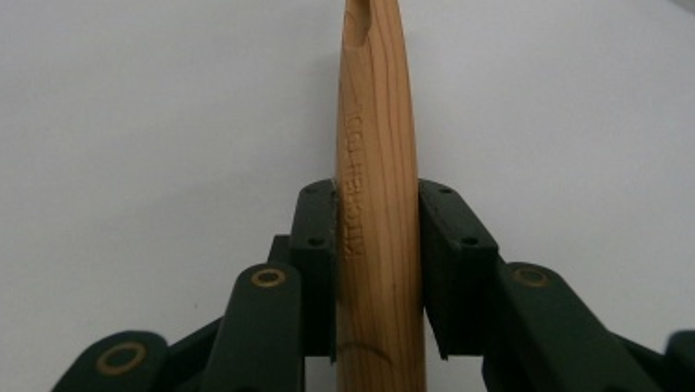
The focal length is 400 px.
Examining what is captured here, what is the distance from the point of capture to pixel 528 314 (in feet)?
0.20

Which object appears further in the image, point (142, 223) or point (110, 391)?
point (142, 223)

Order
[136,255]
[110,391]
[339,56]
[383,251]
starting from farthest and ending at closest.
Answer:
[339,56] → [136,255] → [383,251] → [110,391]

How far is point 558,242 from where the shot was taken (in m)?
0.13

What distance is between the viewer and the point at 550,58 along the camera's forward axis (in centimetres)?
15.0

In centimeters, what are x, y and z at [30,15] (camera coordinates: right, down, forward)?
(-11.7, -6.6, 14.1)

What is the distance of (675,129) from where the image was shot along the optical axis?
14.5 cm

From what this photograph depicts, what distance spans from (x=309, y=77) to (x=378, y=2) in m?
0.05

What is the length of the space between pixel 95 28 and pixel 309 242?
127 millimetres

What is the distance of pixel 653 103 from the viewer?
0.485ft

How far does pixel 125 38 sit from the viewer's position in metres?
0.14

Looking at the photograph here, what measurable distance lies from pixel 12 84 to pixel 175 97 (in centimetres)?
5.7

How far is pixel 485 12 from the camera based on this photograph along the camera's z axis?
15.4cm

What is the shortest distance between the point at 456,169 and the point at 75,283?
0.408ft

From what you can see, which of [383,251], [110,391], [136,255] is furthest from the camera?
[136,255]

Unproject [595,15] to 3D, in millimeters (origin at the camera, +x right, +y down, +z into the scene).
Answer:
(95, -70, 157)

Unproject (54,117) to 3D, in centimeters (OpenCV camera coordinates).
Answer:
(-9.9, -2.6, 13.1)

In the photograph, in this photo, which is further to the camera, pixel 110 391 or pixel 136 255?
pixel 136 255

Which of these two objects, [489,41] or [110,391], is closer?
[110,391]

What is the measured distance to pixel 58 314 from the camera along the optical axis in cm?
11.4

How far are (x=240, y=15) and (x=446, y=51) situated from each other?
0.08 m

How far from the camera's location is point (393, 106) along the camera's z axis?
0.308 ft

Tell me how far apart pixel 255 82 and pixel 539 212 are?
10.5 centimetres
